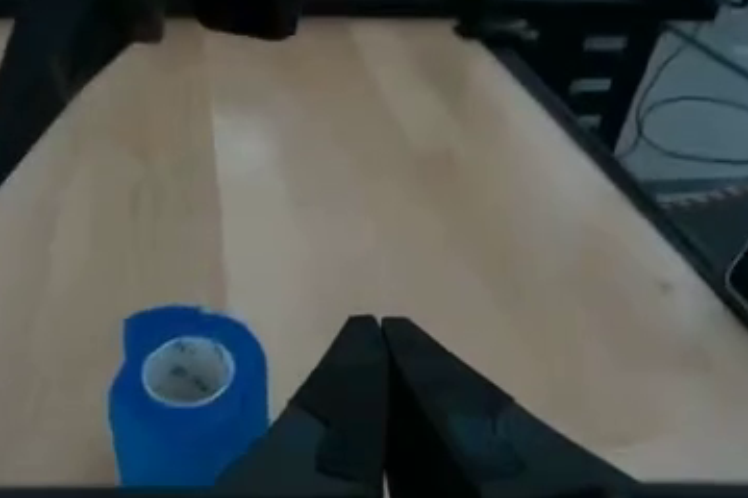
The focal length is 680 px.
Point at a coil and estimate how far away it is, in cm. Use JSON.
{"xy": [188, 396], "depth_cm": 21.3}
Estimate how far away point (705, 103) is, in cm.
232.1
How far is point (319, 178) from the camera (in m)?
0.41
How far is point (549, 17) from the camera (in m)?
0.66
